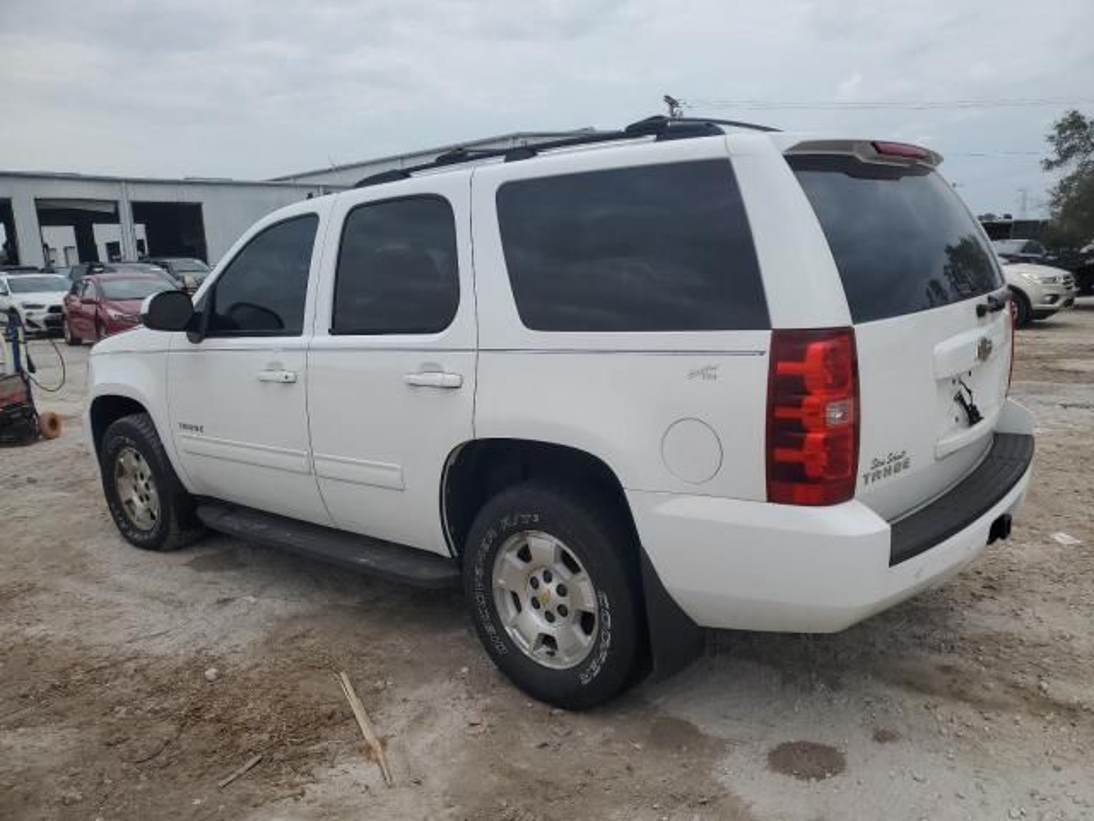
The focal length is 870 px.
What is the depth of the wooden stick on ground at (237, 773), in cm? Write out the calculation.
Opposite edges: (218, 787), (262, 755)
Real span ~ 18.8 cm
Span in pixels = sqrt((262 - 218)**2 + (787 - 755)**2) = 54 px
Depth = focal length * real span / span in pixels = 870 * 18.8 / 54 = 302.9 cm
